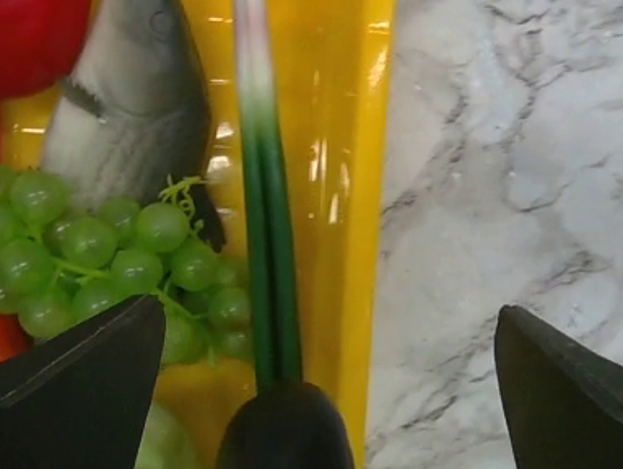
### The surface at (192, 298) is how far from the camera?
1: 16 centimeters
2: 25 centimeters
2

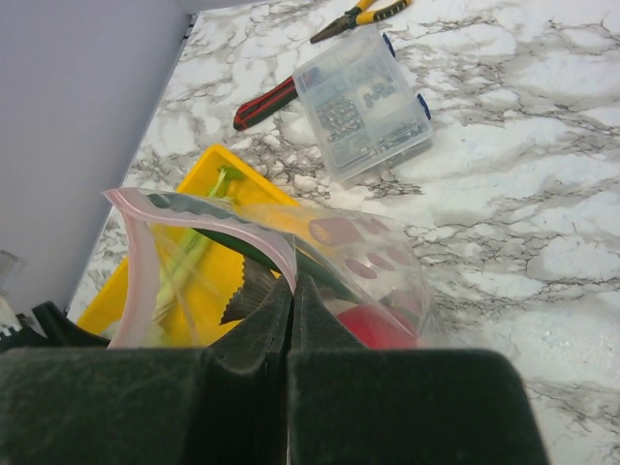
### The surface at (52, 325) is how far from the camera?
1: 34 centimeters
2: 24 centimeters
1

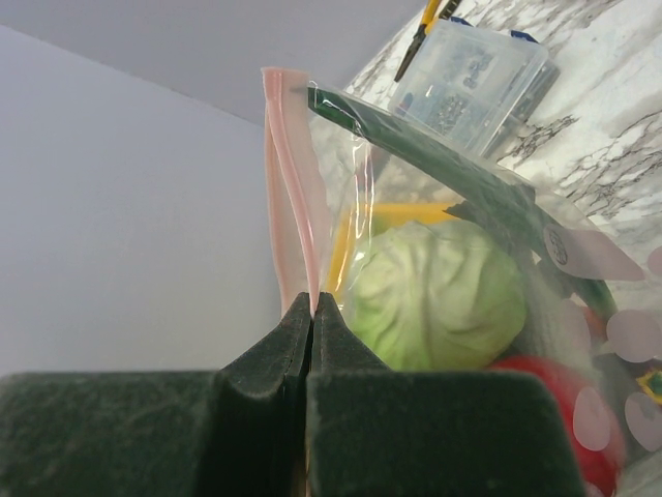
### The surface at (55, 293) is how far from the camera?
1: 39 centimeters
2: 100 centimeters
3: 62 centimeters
3

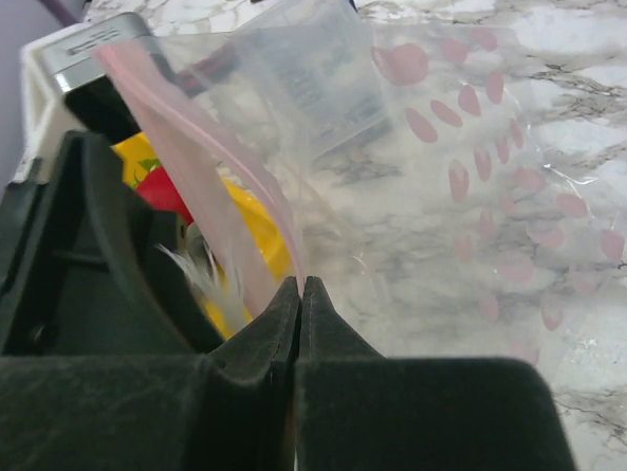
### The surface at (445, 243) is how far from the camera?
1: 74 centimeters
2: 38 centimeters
2

